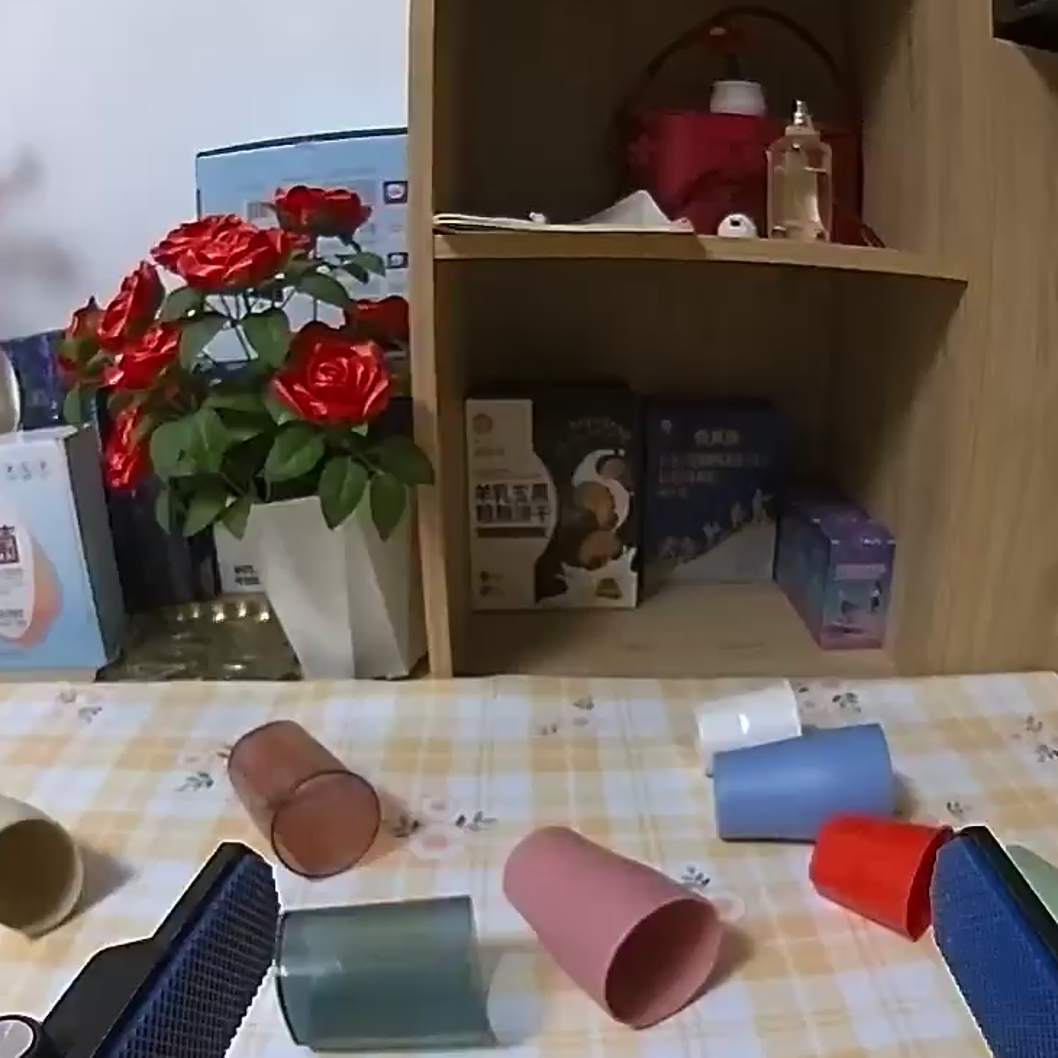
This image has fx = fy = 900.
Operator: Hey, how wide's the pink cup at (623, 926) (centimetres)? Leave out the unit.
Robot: 6.2
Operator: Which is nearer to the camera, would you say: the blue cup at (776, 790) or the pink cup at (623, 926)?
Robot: pink cup
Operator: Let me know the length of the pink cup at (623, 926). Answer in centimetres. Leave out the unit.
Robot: 11.8
